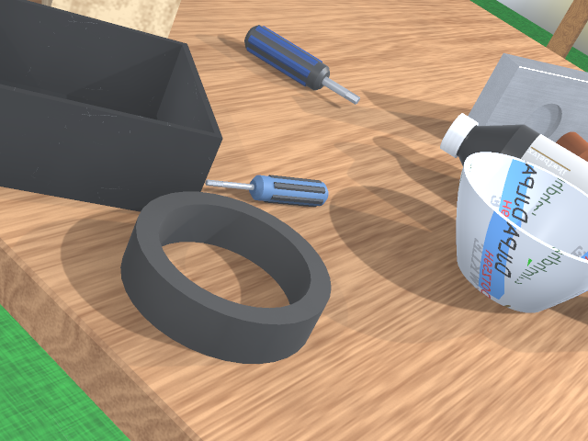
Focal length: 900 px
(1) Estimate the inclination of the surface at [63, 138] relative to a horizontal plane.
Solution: 90 deg.
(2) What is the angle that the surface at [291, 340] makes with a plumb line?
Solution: 0 deg.
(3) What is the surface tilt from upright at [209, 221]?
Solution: 0 deg.
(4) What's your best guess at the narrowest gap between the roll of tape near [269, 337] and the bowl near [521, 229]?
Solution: 110 mm.
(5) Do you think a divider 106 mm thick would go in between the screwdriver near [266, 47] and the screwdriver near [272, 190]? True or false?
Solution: True.
